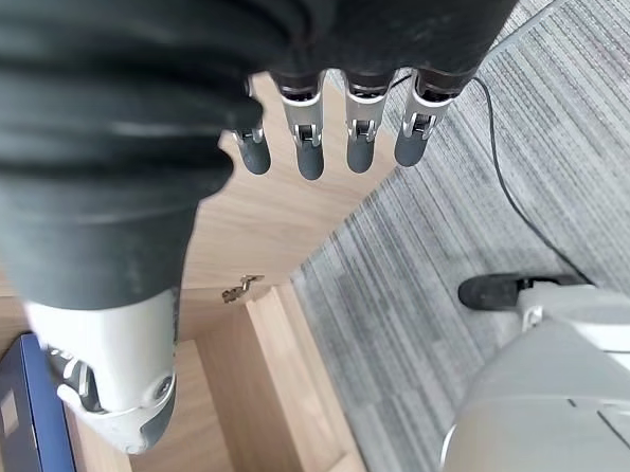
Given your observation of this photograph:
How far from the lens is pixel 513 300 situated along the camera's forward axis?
1.937 ft

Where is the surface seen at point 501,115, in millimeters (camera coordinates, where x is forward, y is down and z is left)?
(627, -216, -335)

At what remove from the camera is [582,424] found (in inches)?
5.48

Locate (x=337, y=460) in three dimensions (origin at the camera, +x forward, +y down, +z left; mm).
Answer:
(683, 468, -46)

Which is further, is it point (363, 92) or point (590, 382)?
point (590, 382)

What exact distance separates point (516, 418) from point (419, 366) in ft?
1.850

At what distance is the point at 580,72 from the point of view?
0.570 metres

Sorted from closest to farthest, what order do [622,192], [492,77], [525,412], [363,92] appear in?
1. [363,92]
2. [525,412]
3. [622,192]
4. [492,77]

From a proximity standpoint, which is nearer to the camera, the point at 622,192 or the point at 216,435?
the point at 622,192

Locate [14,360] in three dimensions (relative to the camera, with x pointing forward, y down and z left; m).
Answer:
(0.479, 0.190, 0.459)

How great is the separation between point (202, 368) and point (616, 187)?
0.987m

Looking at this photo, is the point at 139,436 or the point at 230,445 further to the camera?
the point at 230,445

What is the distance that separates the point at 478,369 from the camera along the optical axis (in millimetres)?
616

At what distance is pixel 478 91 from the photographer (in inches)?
25.61

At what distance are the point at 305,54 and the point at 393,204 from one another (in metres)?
0.681

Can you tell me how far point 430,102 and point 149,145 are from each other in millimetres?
114

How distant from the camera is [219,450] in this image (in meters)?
0.834

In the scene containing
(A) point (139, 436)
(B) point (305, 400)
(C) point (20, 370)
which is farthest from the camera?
(B) point (305, 400)

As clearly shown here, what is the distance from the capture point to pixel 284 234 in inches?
25.69

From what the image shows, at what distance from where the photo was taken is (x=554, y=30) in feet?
1.943

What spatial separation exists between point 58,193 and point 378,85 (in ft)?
0.390

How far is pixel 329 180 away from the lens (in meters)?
0.589

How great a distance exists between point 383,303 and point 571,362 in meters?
0.523
